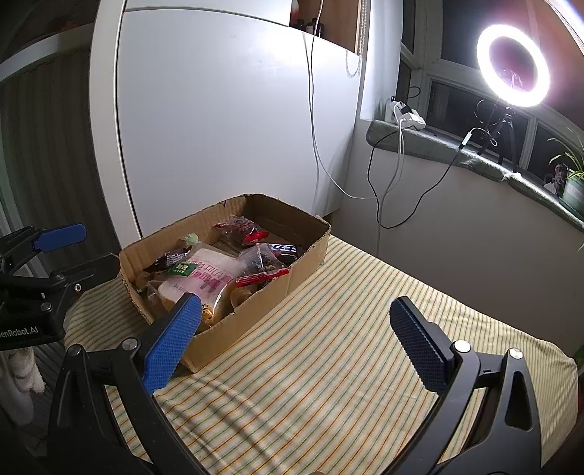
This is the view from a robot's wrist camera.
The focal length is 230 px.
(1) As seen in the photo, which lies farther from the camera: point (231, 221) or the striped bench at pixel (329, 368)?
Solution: Point (231, 221)
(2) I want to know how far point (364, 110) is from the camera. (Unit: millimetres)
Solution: 614 millimeters
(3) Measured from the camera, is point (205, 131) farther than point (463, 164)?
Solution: No
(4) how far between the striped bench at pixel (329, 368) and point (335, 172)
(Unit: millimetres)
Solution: 575 millimeters
